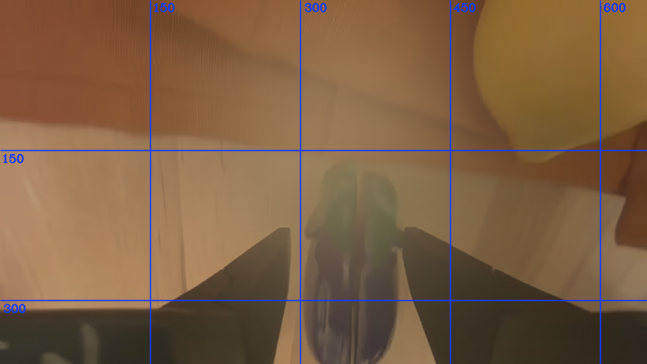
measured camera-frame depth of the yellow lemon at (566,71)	6.8cm
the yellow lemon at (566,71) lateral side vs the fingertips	right
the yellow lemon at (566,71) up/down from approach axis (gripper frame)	up by 5.4cm
